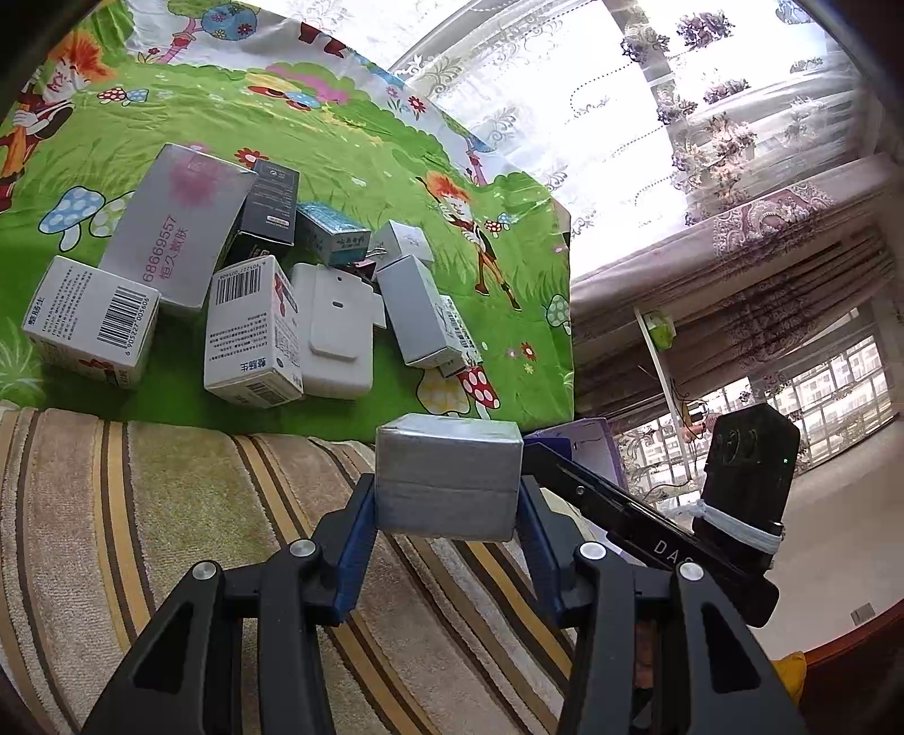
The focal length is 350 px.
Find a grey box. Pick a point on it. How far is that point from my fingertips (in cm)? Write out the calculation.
Where the fingertips would meet: pixel (445, 482), depth ≈ 13.1 cm
Grey box: pixel (450, 481), depth ≈ 10.2 cm
Ahead = object depth - fingertip depth = 10.2 - 13.1 = -2.9 cm
Right of the fingertips ≈ 0.1 cm
Down from the fingertips ≈ -0.8 cm
Total distance = sqrt(ahead^2 + right^2 + down^2) = sqrt((-2.9)^2 + 0.1^2 + (-0.8)^2) = 3.0 cm
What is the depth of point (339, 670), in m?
0.08
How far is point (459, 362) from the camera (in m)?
0.30
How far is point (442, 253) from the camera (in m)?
0.40
